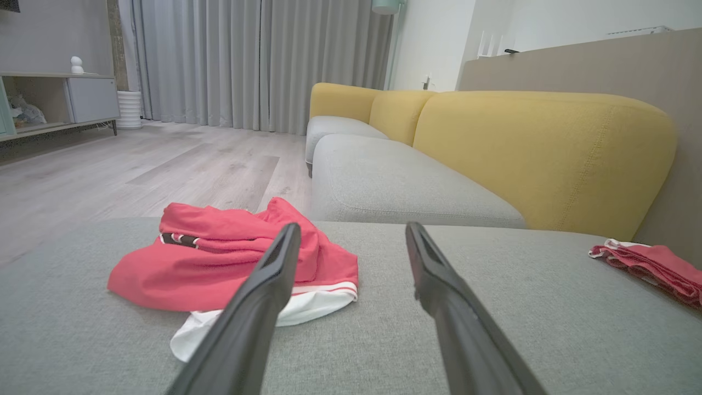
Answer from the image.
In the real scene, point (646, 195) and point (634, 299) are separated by 56.4 cm, point to point.
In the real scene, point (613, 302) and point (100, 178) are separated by 201.8 cm, point to point.
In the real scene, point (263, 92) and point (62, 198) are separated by 255.9 cm, point to point.
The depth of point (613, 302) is 31.3 cm.
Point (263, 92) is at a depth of 328.2 cm.
